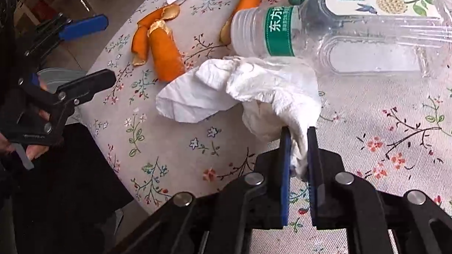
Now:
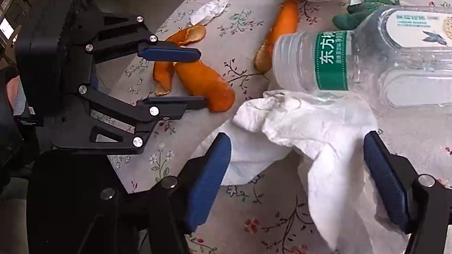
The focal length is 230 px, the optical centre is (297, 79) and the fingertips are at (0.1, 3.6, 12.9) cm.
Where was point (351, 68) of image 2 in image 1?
[295, 36]
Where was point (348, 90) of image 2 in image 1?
[294, 56]
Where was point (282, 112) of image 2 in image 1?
[239, 74]
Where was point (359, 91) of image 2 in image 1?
[305, 58]
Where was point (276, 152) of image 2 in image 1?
[229, 105]
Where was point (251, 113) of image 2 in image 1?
[211, 70]
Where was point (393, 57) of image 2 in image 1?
[329, 25]
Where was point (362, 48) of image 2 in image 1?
[305, 19]
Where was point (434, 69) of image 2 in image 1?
[366, 35]
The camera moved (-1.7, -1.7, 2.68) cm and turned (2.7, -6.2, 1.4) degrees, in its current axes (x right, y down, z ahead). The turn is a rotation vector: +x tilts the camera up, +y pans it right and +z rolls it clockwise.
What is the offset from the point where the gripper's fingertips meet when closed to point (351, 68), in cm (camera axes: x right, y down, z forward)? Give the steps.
In image 1: (295, 36)
Lens distortion: small
Corrected for the turn = (295, 36) rotated by (-2.7, 6.2, -1.4) degrees = (319, 47)
Parallax in x = 319 - 351 = -32 px
Pixels from centre = 319 - 297 = 22 px
Depth = (focal length * move right - pixels from centre * move ahead) / parallax = (230 * (-1.7) - 22 * 2.68) / (-32) = (-391 - 58.96) / (-32) = -449.96 / (-32) = 14.1 cm
Right of the camera = (x - centre x) * depth / focal length = (351 - 297) * 14.1 / 230 = 3.3 cm
Down from the camera = (y - centre y) * depth / focal length = (68 - 79) * 14.1 / 230 = -0.7 cm
From the fingertips = (right, down, depth) - fingertips = (3.3, -0.7, 14.1) - (0.1, 3.6, 12.9) = (3.2, -4.3, 1.2) cm
Between the fingers? no
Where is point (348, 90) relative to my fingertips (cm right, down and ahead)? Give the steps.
In image 1: (294, 56)
Lens distortion: small
Corrected for the turn = (294, 56) rotated by (-2.7, 6.2, -1.4) degrees = (318, 67)
Parallax in x = 318 - 348 = -30 px
Pixels from centre = 318 - 297 = 21 px
Depth = (focal length * move right - pixels from centre * move ahead) / parallax = (230 * (-1.7) - 21 * 2.68) / (-30) = (-391 - 56.28) / (-30) = -447.28 / (-30) = 14.9 cm
Right of the camera = (x - centre x) * depth / focal length = (348 - 297) * 14.9 / 230 = 3.3 cm
Down from the camera = (y - centre y) * depth / focal length = (90 - 79) * 14.9 / 230 = 0.7 cm
From the fingertips = (right, down, depth) - fingertips = (3.3, 0.7, 14.9) - (0.1, 3.6, 12.9) = (3.2, -2.9, 2.0) cm
Between the fingers? no
